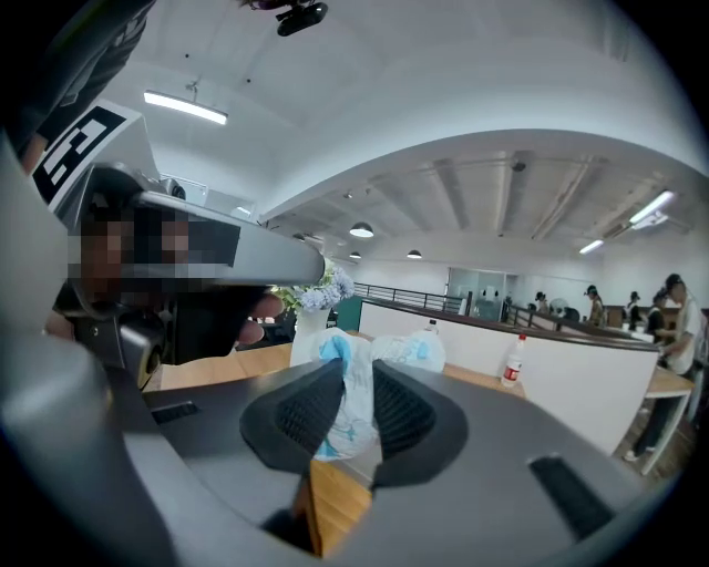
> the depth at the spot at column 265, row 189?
Looks like 276.8 cm.
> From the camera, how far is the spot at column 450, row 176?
About 295.8 cm.
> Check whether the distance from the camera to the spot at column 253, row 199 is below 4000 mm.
Yes
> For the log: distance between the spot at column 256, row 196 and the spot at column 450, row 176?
That's roughly 396.4 cm.
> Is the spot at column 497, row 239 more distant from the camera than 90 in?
Yes
